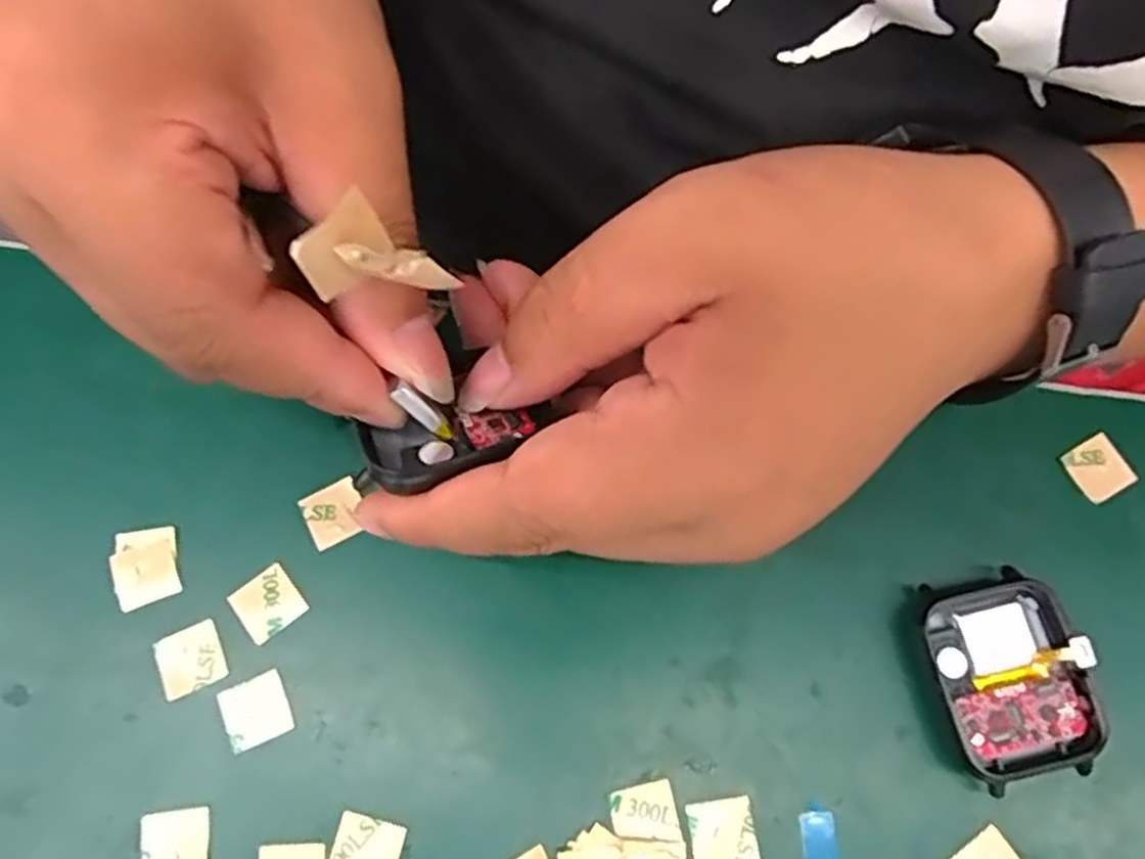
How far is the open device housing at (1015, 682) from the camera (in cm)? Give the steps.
Edge pixels: (1001, 567), (1053, 770)
True span ≈ 5.2 cm
Span in pixels = √((1053 − 1001)² + (770 − 567)²) = 210 px
Focal length ≈ 810 px
Distance from the camera = focal length × true span / span in pixels = 810 × 5.2 / 210 = 20.1 cm
